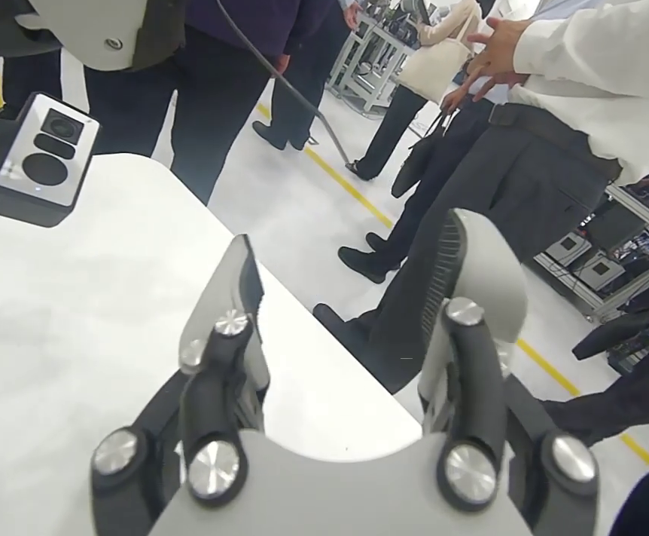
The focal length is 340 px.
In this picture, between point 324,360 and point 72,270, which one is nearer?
point 72,270

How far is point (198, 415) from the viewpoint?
0.230 feet

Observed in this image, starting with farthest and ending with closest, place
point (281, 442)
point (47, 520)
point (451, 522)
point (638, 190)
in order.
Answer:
point (638, 190) > point (281, 442) > point (47, 520) > point (451, 522)

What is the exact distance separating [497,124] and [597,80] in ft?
0.55

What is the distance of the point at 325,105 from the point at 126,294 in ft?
11.15

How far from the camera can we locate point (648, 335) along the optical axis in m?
2.24

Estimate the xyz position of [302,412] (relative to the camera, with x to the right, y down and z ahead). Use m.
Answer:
(-0.023, 0.160, 0.400)

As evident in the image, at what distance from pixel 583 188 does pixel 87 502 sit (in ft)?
2.45

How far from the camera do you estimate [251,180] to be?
1.88m

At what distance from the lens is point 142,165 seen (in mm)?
538

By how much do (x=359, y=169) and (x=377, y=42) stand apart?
196.3 cm

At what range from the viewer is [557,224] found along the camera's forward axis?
590mm

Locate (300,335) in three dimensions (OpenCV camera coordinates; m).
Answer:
(-0.031, 0.087, 0.468)

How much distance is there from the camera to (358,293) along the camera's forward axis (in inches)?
66.76

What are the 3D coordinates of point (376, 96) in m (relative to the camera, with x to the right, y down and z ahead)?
(0.592, -1.954, 3.583)

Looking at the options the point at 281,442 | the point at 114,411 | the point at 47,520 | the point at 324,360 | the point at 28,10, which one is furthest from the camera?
the point at 324,360

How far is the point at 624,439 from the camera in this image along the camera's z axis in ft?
6.15

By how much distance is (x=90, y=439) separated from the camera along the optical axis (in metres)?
0.30

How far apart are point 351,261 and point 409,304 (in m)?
0.94

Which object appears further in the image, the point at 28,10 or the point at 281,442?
the point at 281,442

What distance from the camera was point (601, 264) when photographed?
8.560 feet

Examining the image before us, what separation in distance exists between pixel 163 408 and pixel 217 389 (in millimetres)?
14

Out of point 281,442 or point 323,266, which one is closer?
point 281,442
